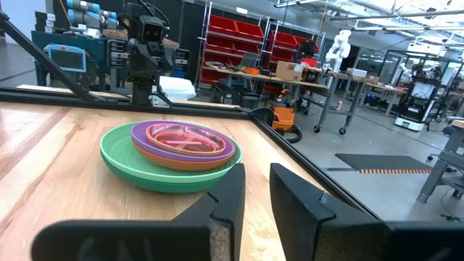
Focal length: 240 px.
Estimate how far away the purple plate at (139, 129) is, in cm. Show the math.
Real size ≈ 18.6 cm
Edge pixels: (131, 134), (234, 149)
Apparent size = √((234 - 131)² + (149 - 134)²) = 104 px
Distance from the camera = focal length · real size / apparent size = 240 · 18.6 / 104 = 42.9 cm
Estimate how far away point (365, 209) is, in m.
0.396
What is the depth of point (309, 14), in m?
5.296
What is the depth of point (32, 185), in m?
0.327
